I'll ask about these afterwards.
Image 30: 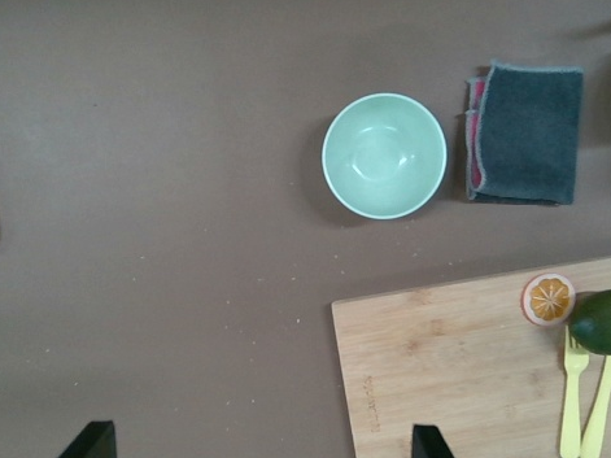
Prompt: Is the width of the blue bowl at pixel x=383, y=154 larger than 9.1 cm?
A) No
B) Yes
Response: B

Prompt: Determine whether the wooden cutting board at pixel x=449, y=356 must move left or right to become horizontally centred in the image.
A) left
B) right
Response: A

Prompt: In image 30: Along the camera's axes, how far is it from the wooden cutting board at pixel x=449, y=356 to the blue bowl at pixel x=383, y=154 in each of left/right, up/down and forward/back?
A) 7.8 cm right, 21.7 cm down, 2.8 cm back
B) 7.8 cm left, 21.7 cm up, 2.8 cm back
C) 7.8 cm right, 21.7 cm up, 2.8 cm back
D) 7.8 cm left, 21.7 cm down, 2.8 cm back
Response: B

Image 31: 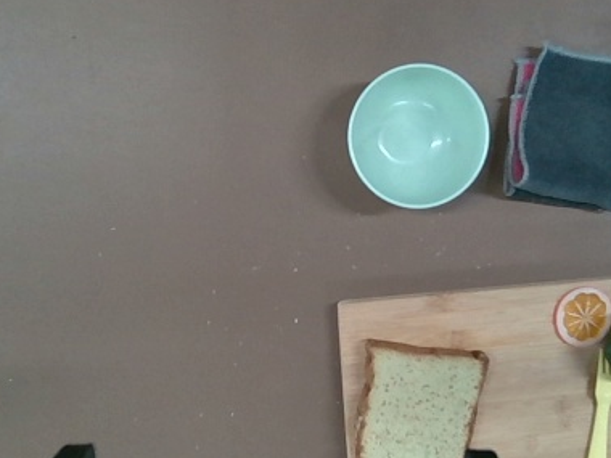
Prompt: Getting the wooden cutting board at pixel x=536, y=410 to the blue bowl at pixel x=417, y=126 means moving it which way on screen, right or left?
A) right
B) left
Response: B

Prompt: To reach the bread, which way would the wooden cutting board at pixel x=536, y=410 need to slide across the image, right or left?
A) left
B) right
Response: A

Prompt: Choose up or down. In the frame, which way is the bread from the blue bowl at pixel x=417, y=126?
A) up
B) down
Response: B

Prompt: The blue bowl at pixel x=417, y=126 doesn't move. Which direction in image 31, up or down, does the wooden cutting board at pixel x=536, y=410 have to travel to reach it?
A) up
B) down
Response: A

